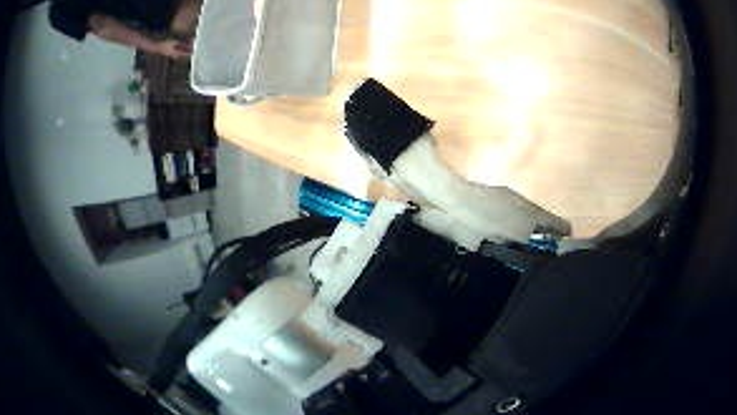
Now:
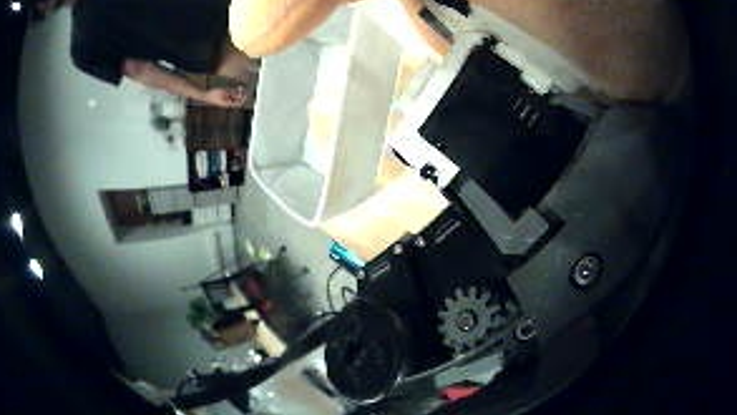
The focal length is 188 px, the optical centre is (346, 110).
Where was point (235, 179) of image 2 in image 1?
[205, 182]
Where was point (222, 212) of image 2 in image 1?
[198, 221]
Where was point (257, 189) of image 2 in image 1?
[230, 188]
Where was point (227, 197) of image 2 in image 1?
[201, 204]
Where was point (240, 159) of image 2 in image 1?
[209, 160]
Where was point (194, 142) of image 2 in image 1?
[159, 143]
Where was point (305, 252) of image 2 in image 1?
hidden
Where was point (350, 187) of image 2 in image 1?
[297, 50]
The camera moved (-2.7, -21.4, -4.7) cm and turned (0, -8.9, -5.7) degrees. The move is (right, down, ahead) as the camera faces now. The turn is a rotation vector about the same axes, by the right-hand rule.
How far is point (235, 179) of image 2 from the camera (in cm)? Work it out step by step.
In image 1: (205, 182)
Lens distortion: too large to triangulate
Depth ≈ 252.7 cm
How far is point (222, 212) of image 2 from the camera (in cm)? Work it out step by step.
In image 1: (198, 221)
Lens distortion: too large to triangulate
Depth ≈ 271.3 cm
